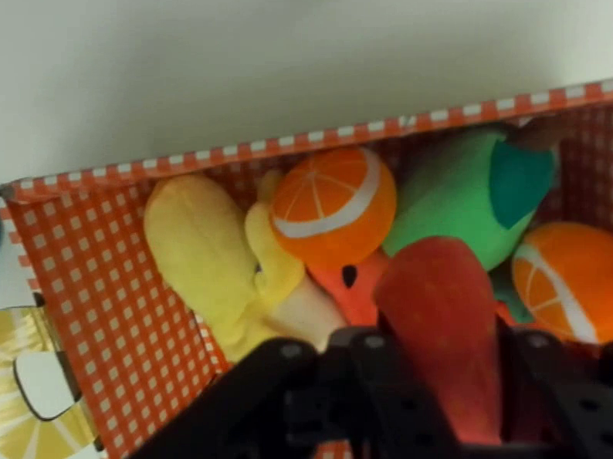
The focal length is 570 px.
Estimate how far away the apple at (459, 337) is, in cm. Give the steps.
True span ~ 4.9 cm
Edges: (404, 250), (502, 404)
Span in pixels = sqrt((502 - 404)**2 + (404 - 250)**2) = 183 px
Depth = focal length * true span / span in pixels = 570 * 4.9 / 183 = 15.3 cm
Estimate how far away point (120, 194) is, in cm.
28.1
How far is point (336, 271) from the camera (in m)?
0.249
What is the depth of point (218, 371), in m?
0.354
